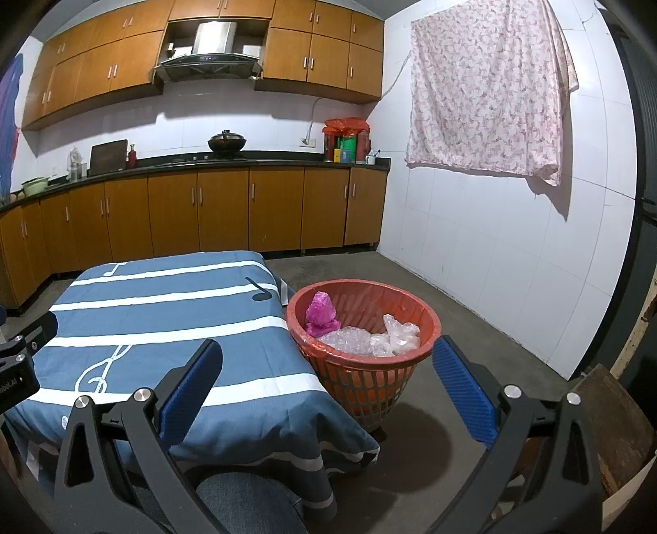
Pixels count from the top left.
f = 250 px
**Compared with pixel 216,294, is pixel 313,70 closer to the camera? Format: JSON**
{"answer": false}

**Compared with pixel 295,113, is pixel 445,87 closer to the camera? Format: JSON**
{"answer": true}

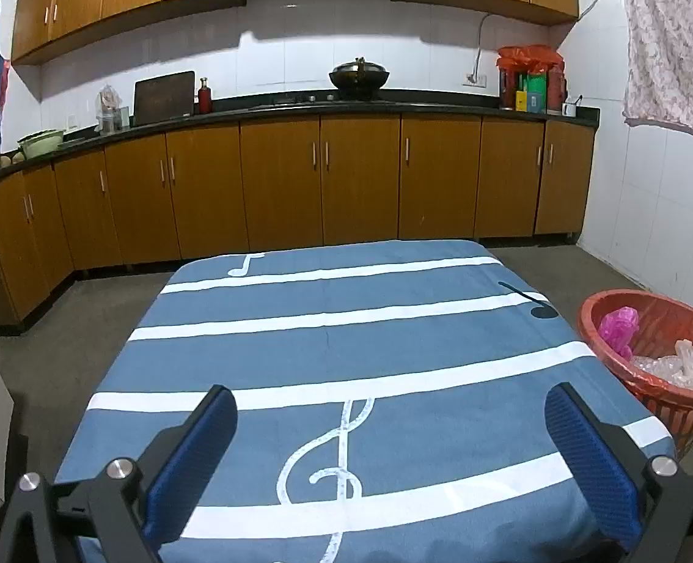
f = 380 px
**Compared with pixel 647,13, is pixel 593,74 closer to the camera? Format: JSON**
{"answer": false}

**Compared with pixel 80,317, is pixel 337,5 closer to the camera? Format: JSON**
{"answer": false}

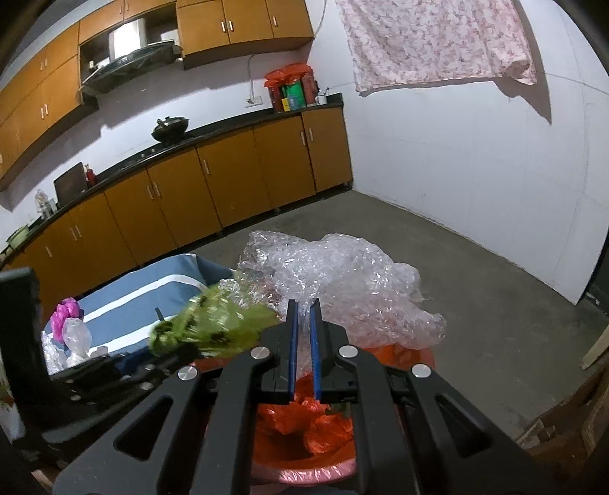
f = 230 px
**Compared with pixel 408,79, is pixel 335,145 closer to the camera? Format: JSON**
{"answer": false}

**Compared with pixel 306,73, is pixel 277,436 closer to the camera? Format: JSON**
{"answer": true}

